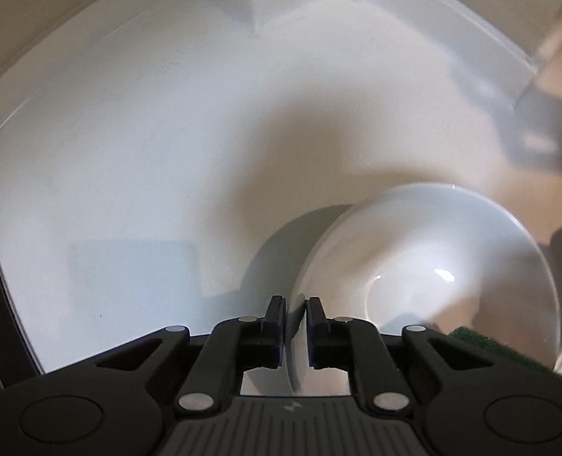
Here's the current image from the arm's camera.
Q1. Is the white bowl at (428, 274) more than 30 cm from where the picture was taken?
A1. no

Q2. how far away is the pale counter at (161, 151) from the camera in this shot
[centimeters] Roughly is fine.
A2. 29 cm

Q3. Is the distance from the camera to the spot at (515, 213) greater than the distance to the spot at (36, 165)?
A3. no

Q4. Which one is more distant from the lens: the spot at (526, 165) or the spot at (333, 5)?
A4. the spot at (333, 5)

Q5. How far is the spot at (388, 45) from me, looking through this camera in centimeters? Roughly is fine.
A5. 32 cm

